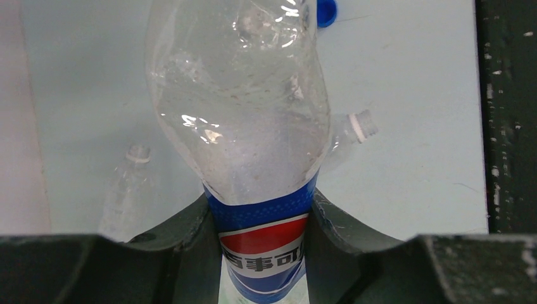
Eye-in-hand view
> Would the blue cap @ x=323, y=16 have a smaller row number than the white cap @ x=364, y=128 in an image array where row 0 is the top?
yes
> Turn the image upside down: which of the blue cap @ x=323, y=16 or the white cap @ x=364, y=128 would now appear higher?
the white cap
